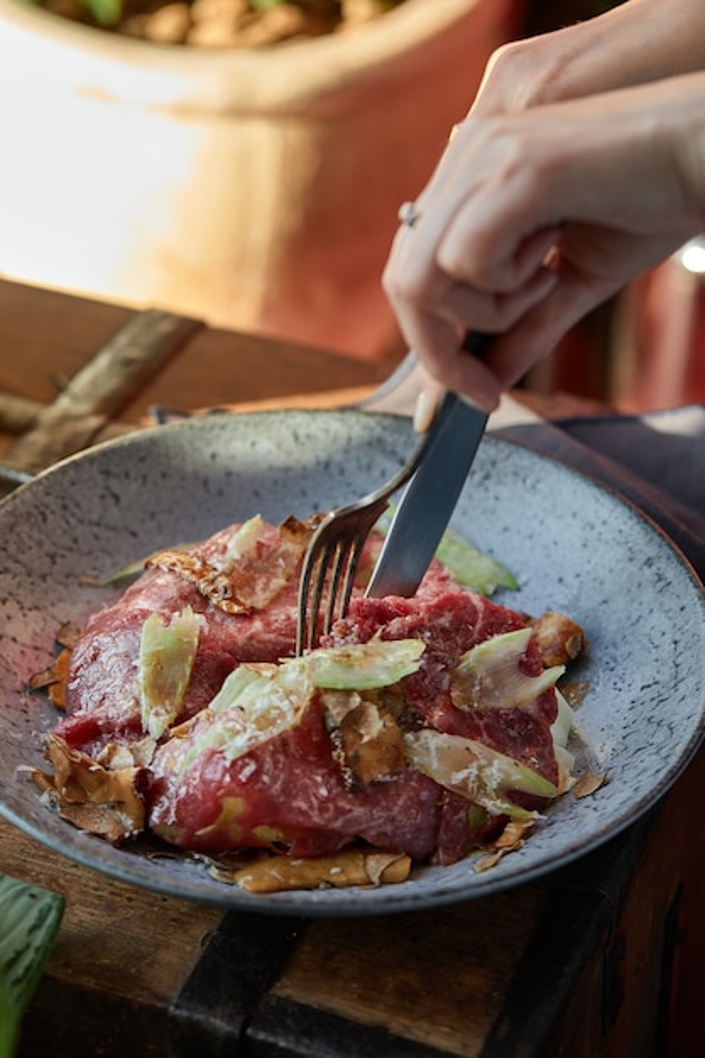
The sliced celery located at (475,771) from the knife located at (430,494), distance, in cm? A rough figure will do. Use a full sentence.

The direct distance between the sliced celery located at (475,771) and the knife located at (430,494) works out to 11 cm.

If I'm looking through this camera, how far away is the knife, in cm? A rough figure will do. Use a full sentence.

The distance from the camera to the knife is 81 cm.

What's the range from the camera to the fork, in cm? A rough figure will do. Use a full sentence.

The estimated depth of the fork from the camera is 82 cm.

